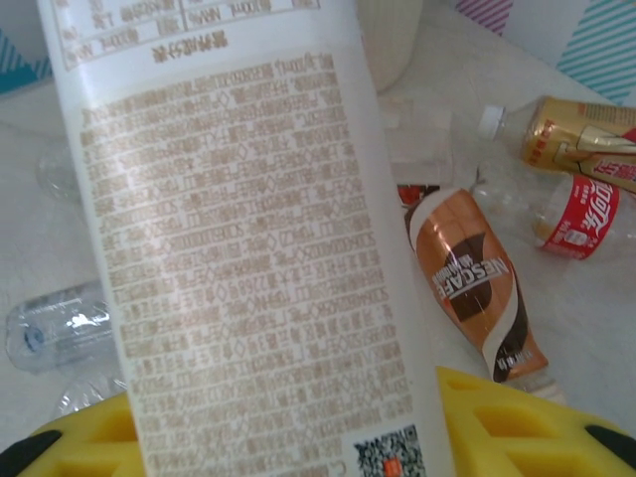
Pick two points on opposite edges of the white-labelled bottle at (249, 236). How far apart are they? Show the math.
Real size ≈ 4.3 cm
Endpoints: (99, 271), (398, 203)
Size in pixels = √((398 − 99)² + (271 − 203)²) = 307 px
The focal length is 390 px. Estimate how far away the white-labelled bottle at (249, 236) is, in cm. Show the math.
Depth = focal length × real size ÷ size in pixels = 390 × 4.3 ÷ 307 = 5.5 cm
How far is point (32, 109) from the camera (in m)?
0.482
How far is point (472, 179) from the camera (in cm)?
32.0
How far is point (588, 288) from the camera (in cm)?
30.7
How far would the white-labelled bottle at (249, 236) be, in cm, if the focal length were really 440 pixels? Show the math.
Depth = focal length × real size ÷ size in pixels = 440 × 4.3 ÷ 307 = 6.2 cm
